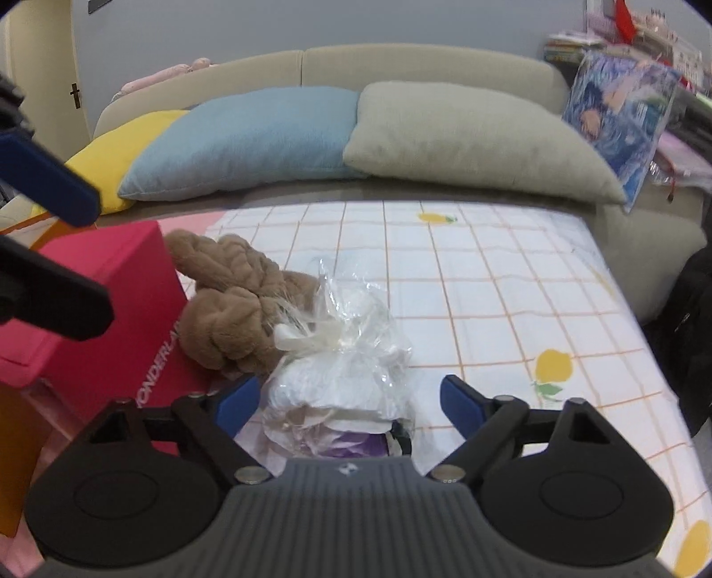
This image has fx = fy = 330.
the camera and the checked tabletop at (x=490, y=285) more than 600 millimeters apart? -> No.
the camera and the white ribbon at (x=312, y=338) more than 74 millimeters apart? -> Yes.
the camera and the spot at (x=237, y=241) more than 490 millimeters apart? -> No.
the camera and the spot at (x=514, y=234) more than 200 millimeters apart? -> Yes.
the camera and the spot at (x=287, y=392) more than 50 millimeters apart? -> Yes.
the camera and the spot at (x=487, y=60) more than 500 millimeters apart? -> Yes.
